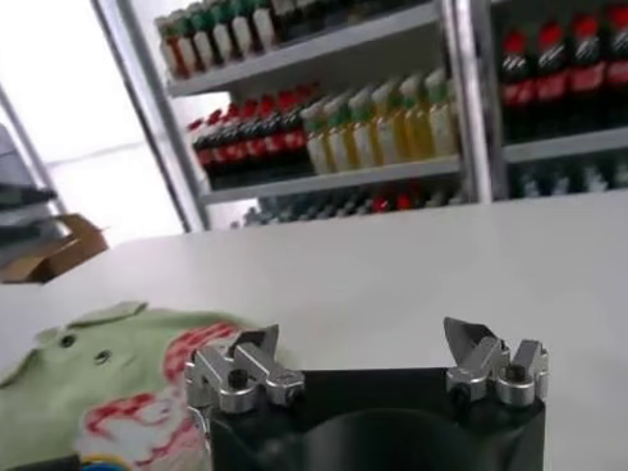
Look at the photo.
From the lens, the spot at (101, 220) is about 290.0 centimetres away.
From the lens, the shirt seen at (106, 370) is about 35.7 centimetres away.
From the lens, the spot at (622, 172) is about 97.0 centimetres away.
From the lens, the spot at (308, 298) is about 47.5 centimetres away.
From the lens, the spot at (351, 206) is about 138.0 centimetres away.
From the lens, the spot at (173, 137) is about 229.2 centimetres away.
